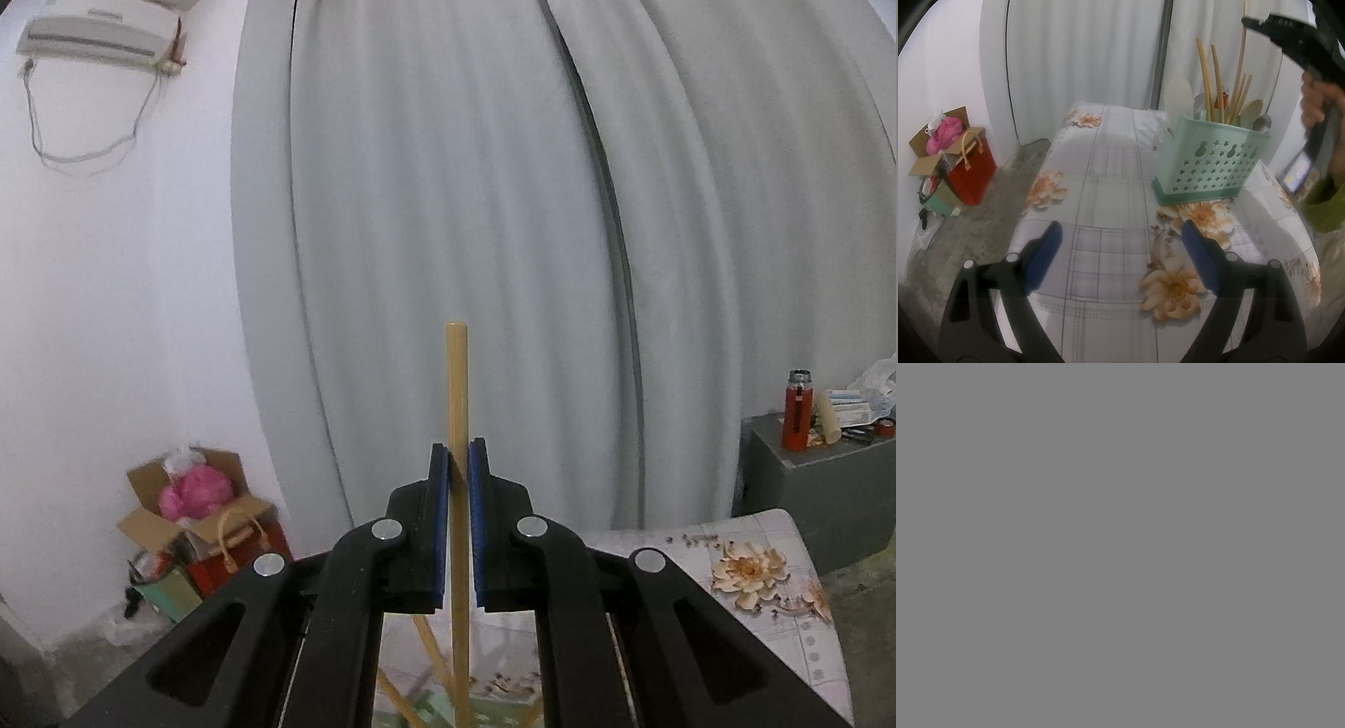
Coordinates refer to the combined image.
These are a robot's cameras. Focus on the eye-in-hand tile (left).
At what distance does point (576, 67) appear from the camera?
28.67 inches

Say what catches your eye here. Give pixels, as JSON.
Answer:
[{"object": "slender wooden chopstick", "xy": [458, 386]}]

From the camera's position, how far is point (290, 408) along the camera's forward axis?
116.4 centimetres

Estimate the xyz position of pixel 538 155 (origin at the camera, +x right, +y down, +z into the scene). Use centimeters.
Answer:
(22.9, -52.7, 84.8)

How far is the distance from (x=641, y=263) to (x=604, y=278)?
4.74 inches

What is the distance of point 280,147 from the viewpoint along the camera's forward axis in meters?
1.113

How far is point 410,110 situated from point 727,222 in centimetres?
97.0

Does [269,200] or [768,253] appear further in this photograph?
[269,200]

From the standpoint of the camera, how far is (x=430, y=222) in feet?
3.331

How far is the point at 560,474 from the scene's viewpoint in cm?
97.0

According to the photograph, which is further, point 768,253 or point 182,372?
point 182,372

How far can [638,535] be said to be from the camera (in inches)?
19.13

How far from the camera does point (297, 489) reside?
1.152 meters

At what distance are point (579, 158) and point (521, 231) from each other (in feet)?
0.817

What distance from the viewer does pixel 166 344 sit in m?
1.205

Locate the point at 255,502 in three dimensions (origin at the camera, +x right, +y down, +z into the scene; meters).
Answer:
(-0.630, 0.454, 1.079)

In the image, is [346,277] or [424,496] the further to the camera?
[346,277]

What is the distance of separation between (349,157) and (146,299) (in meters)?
1.005
